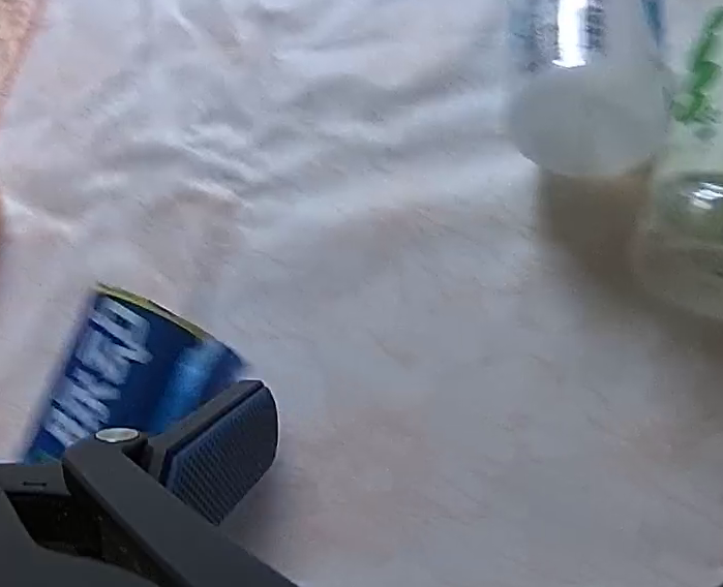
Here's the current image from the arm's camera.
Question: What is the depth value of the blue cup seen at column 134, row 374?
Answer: About 23.9 cm.

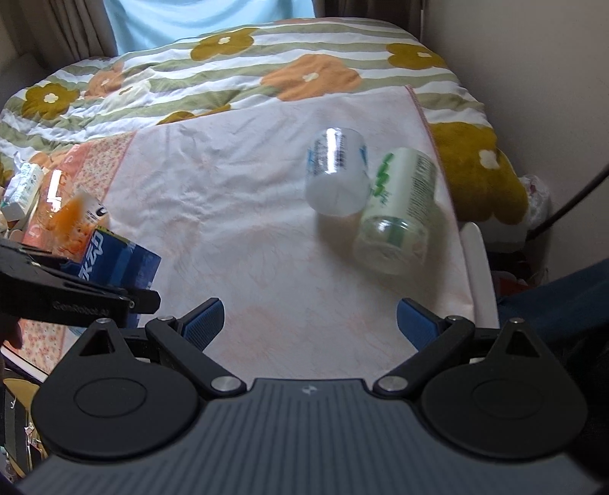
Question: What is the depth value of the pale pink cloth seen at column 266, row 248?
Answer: About 27.8 cm.

